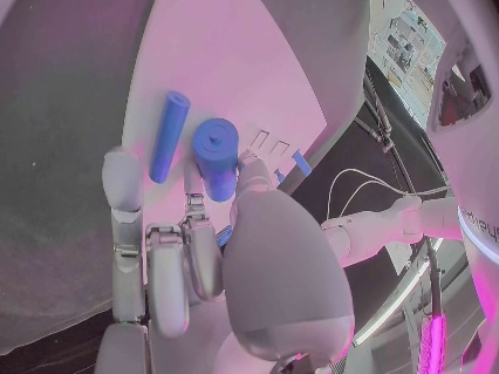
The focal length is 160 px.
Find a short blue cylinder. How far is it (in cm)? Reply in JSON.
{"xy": [176, 109], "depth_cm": 7.3}
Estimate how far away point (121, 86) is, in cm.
6.0
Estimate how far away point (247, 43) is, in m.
0.081
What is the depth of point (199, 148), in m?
0.107
